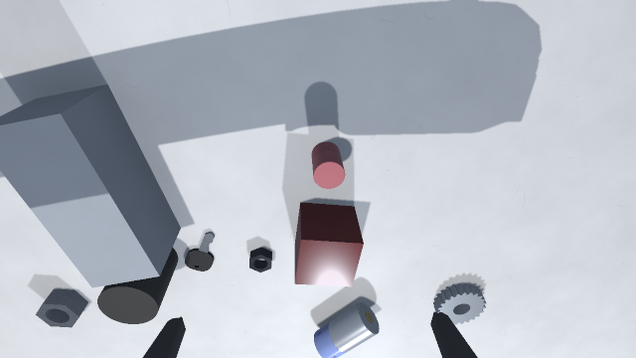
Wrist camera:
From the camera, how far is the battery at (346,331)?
13.1 in
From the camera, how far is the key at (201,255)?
11.9 in
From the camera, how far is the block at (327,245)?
9.7 in
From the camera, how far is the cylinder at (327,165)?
9.0 in
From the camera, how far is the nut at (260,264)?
12.2 in
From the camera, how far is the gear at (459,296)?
13.3 in
